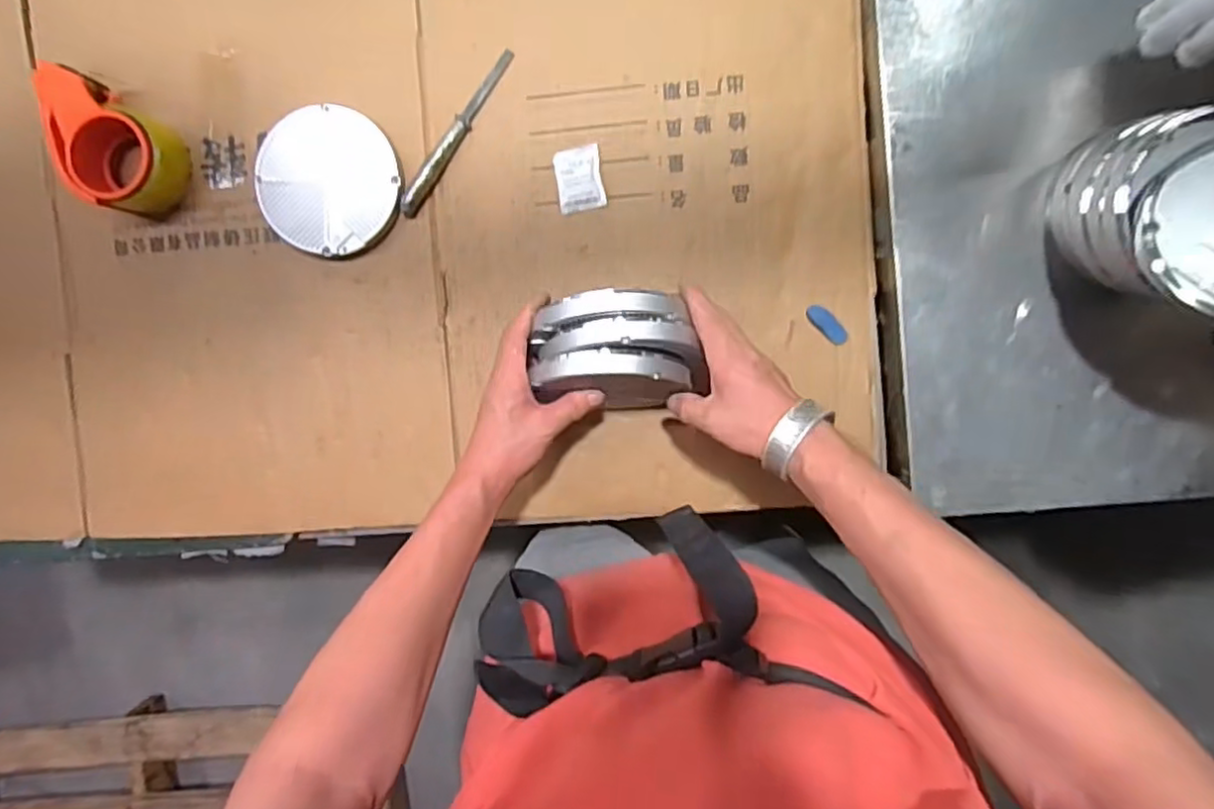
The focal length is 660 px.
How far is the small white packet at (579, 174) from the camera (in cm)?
62.9
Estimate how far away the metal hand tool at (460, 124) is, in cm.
63.4
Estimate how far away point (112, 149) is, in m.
0.606
